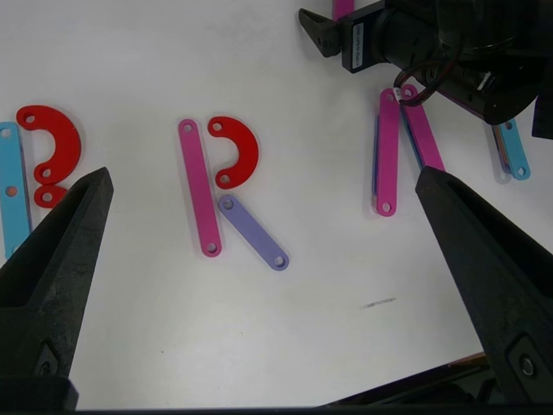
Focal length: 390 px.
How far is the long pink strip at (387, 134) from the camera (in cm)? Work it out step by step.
Actual span ~ 13.1 cm
Edges: (384, 216), (389, 88)
Apparent span = sqrt((389 - 384)**2 + (216 - 88)**2) = 128 px
Depth = focal length * actual span / apparent span = 390 * 13.1 / 128 = 39.9 cm
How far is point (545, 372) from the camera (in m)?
0.073
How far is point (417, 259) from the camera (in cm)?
39.0
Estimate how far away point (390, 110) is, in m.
0.396
